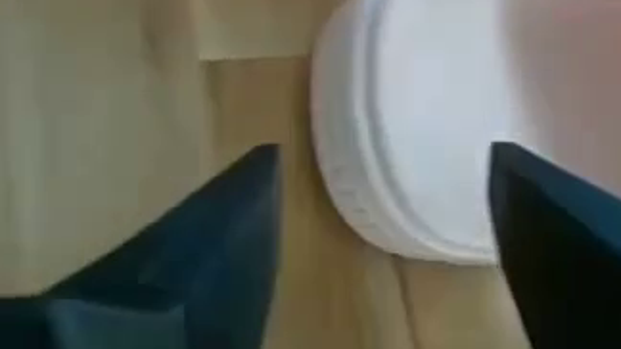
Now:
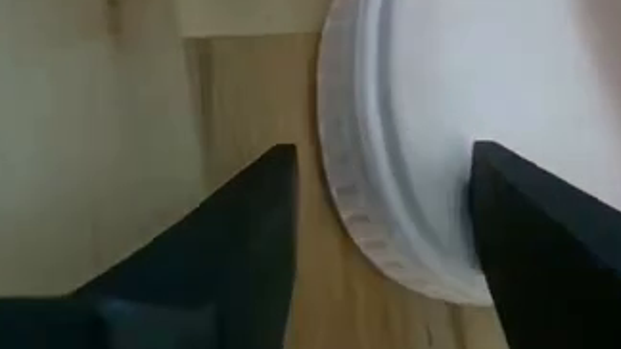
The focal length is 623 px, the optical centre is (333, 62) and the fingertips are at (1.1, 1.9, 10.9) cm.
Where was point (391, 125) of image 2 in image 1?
[375, 124]
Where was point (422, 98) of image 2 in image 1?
[396, 105]
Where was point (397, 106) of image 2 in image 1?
[380, 110]
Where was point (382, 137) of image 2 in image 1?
[368, 133]
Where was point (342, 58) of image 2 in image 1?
[335, 75]
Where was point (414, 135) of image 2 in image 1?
[392, 132]
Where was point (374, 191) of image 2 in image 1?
[362, 172]
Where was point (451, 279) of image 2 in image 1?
[415, 237]
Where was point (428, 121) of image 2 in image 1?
[400, 122]
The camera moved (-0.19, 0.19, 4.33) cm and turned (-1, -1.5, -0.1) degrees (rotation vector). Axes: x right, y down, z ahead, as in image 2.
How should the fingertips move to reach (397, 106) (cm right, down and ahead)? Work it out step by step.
In image 1: (380, 110)
Lens distortion: small
Without the rotation = (380, 110) rotated by (1, 1.5, 0.1) degrees = (396, 99)
Parallax in y = 99 − 106 = -7 px, too small to triangulate
Depth ≈ 11.0 cm
Right of the camera = (x − centre x) × depth / focal length = (397 − 333) × 11.0 / 623 = 1.1 cm
Down from the camera = (y − centre y) × depth / focal length = (106 − 62) × 11.0 / 623 = 0.8 cm
From the fingertips = (right, down, depth) − fingertips = (1.1, 0.8, 11.0) − (1.1, 1.9, 10.9) = (0.0, -1.1, 0.1) cm
Would the fingertips close on that exact spot? yes
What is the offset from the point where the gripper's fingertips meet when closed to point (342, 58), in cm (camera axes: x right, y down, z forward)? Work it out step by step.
In image 1: (335, 75)
Lens distortion: small
Without the rotation = (335, 75) rotated by (1, 1.5, 0.1) degrees = (351, 64)
Parallax in x = 351 − 342 = 9 px, too small to triangulate
Depth ≈ 11.7 cm
Right of the camera = (x − centre x) × depth / focal length = (342 − 333) × 11.7 / 623 = 0.2 cm
Down from the camera = (y − centre y) × depth / focal length = (58 − 62) × 11.7 / 623 = -0.1 cm
From the fingertips = (right, down, depth) − fingertips = (0.2, -0.1, 11.7) − (1.1, 1.9, 10.9) = (-0.9, -2.0, 0.8) cm
Would the fingertips close on that exact spot? maybe
